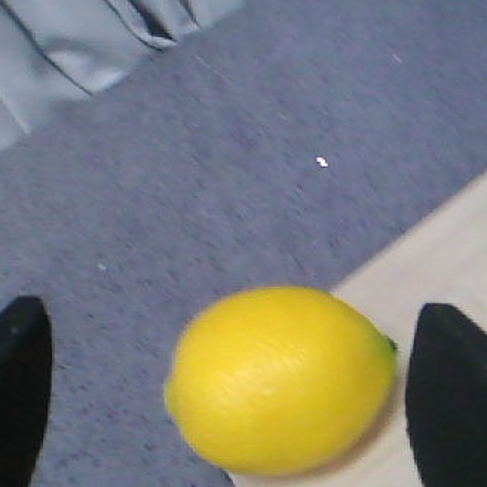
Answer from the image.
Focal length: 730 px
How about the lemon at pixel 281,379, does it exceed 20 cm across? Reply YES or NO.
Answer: NO.
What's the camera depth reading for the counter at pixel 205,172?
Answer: Estimated at 49.1 cm.
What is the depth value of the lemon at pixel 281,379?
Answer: Maybe 25.7 cm.
